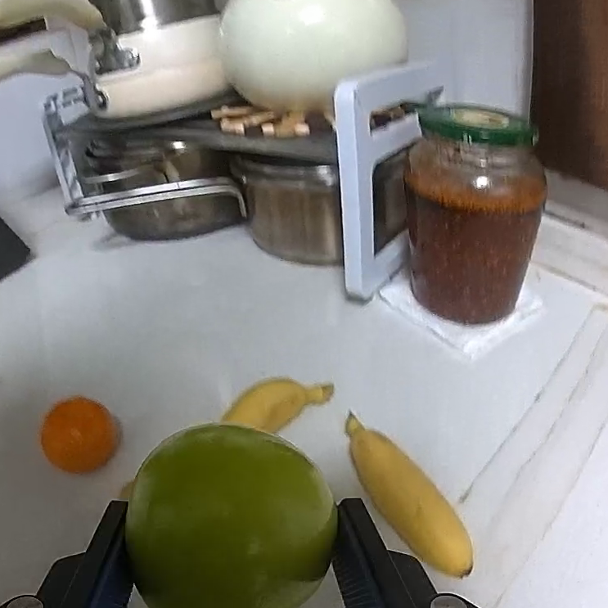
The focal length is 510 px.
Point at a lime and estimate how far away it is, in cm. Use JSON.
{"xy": [228, 511], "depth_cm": 9.6}
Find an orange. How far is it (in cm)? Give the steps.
Location: (78, 430)
Edges: (51, 408), (105, 463)
Size in the image = √((105 − 51)² + (463 − 408)²) = 77 px
Actual size ≈ 4.6 cm
Depth = focal length × actual size / size in the image = 510 × 4.6 / 77 = 30.5 cm
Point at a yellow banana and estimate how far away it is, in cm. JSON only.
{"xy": [406, 497], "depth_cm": 22.2}
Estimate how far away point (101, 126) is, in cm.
44.7
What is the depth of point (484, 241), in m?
0.291
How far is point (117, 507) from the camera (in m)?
0.115
